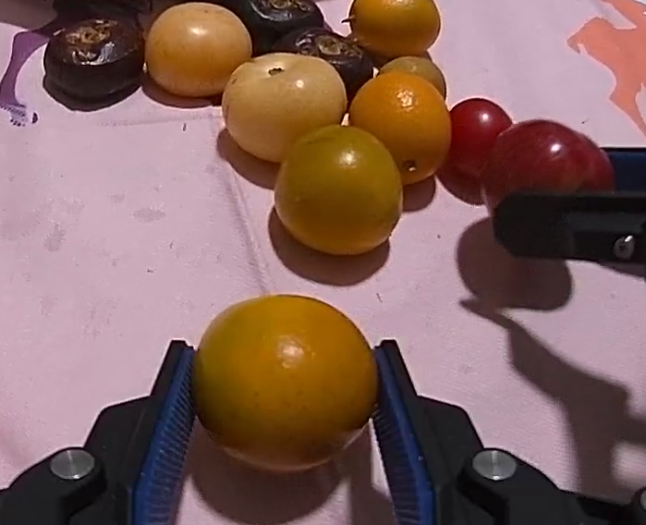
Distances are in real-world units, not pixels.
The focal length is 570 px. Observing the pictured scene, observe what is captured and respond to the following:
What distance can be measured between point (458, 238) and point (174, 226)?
9.2 cm

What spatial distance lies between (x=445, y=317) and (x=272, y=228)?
59mm

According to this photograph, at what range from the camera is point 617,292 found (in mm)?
179

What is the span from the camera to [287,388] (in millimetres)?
101

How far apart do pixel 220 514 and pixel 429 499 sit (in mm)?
62

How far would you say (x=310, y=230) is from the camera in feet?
0.510

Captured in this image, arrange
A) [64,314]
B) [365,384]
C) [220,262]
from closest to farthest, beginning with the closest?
1. [365,384]
2. [64,314]
3. [220,262]

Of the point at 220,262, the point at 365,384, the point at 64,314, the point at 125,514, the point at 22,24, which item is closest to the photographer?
the point at 125,514

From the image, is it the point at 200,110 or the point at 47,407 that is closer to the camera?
the point at 47,407

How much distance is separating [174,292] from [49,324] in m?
0.036

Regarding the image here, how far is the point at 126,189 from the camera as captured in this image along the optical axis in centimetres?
17.6

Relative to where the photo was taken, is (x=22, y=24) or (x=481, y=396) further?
(x=22, y=24)

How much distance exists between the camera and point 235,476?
12.6 cm

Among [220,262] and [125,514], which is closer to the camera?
[125,514]

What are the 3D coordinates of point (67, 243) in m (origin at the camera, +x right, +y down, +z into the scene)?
(-0.077, -0.005, 0.159)

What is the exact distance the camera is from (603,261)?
0.129 meters

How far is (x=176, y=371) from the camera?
0.349ft

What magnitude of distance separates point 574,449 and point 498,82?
17.3 centimetres

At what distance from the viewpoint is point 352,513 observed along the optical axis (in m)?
0.124

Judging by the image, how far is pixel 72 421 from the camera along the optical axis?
0.413 ft

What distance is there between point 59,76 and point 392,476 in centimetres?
18.1

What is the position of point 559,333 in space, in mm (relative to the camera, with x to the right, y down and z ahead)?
(74, 23, 166)

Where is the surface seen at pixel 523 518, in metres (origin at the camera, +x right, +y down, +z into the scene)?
(0.028, 0.035, 0.069)
